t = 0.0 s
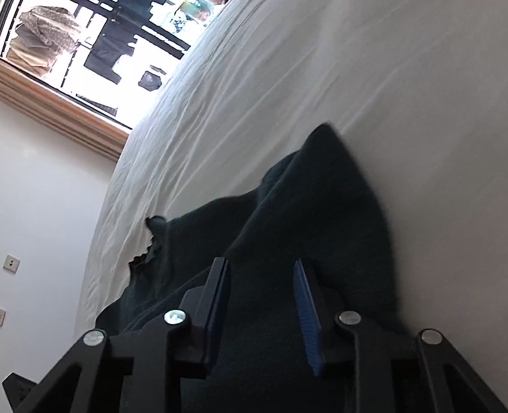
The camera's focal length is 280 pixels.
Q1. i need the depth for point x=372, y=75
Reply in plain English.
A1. Its depth is about 6 in.

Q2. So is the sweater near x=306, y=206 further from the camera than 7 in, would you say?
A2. no

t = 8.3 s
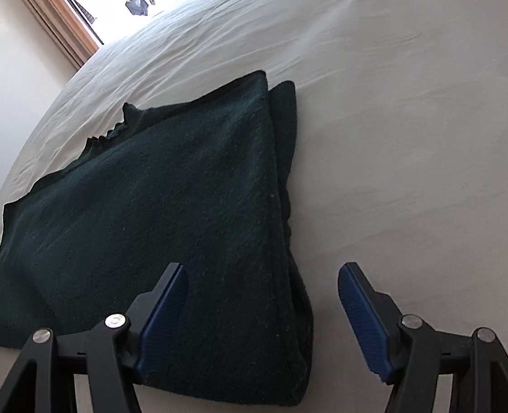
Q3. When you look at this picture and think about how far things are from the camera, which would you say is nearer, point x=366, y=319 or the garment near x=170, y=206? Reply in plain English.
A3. Point x=366, y=319 is the nearer one.

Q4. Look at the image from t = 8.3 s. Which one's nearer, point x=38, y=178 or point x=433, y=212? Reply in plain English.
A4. Point x=433, y=212 is closest.

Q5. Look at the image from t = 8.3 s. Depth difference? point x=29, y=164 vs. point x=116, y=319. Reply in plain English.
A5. I'd say 17 in.

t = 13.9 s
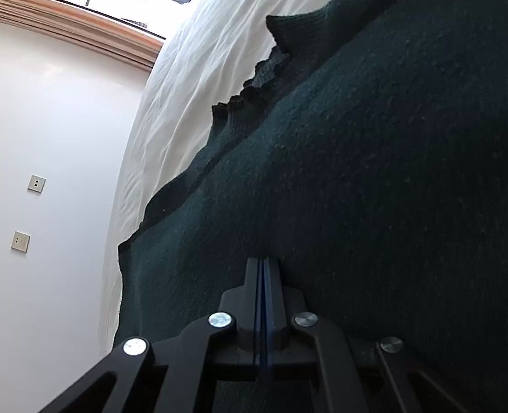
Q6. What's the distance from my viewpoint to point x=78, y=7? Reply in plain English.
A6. About 54 in from the camera.

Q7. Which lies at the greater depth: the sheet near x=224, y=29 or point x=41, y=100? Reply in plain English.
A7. Point x=41, y=100 is further.

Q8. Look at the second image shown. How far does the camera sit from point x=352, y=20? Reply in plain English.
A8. 11 in from the camera.

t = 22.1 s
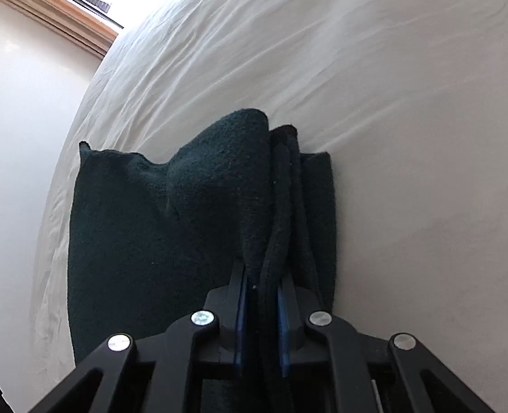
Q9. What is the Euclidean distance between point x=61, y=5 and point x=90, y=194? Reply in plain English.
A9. It comes to 86 in.

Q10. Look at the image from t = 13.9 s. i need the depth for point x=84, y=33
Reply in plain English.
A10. Close to 59 in.

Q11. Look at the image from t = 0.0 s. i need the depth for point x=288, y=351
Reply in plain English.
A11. Looks like 4 in.

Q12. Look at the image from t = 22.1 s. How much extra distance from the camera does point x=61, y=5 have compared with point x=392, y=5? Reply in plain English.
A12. By about 43 in.

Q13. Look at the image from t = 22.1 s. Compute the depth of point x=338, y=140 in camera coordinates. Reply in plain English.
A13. It's 6 in away.

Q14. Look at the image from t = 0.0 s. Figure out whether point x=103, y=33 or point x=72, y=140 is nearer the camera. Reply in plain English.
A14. Point x=72, y=140, it seems.

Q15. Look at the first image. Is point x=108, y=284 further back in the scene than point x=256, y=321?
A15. yes

